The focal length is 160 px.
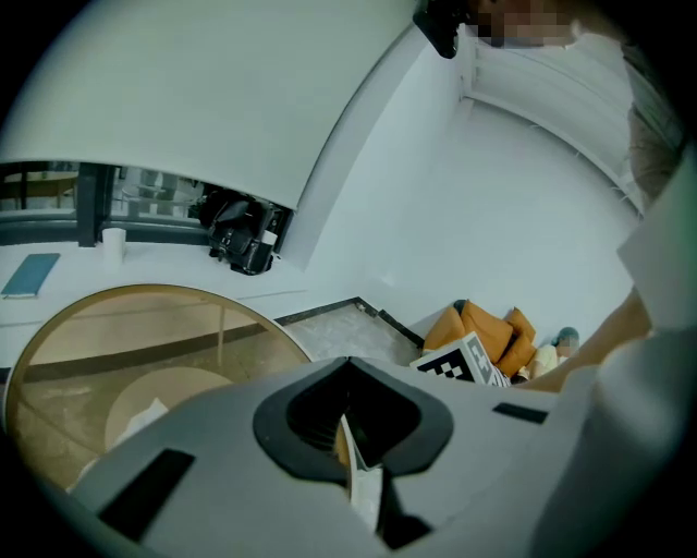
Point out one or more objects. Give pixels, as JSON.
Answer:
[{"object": "orange sofa", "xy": [479, 334]}]

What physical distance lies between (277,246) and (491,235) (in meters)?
1.719

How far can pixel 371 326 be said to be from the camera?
1.516 meters

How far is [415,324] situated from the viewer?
155.7cm

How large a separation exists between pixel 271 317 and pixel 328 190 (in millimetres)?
733

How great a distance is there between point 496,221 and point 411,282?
98.1 centimetres

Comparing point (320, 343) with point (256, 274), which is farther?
point (320, 343)

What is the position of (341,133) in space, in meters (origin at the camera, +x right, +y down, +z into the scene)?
(-0.030, -0.743, 0.678)

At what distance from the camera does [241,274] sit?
60.4 cm

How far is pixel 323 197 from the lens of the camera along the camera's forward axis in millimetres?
758

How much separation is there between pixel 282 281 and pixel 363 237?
0.630 metres

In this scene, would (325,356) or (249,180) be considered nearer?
(249,180)

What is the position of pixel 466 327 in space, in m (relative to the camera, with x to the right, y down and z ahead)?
(0.949, 0.386, 1.117)

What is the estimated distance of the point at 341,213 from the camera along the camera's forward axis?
80.8cm

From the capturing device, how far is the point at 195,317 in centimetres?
33.5

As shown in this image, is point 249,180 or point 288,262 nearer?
point 249,180

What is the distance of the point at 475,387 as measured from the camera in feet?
0.173

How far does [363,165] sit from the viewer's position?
712 mm
